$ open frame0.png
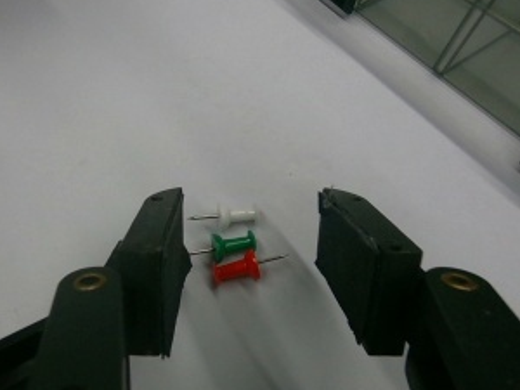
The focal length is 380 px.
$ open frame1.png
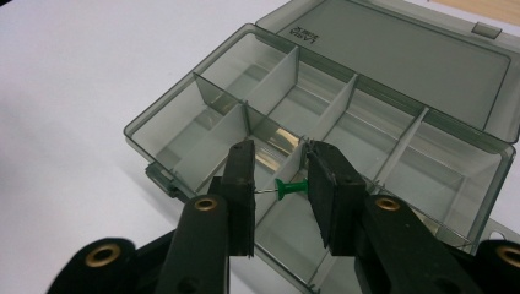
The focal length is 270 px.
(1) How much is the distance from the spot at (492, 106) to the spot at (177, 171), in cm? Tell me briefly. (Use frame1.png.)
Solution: 23.5 cm or so.
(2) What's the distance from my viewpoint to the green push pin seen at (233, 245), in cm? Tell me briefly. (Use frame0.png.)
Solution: Roughly 11.4 cm.
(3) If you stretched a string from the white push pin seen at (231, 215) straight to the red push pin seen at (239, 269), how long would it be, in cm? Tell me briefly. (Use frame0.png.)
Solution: It's about 1.8 cm.
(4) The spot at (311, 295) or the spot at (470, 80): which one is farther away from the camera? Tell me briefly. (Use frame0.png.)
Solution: The spot at (470, 80), I'd say.
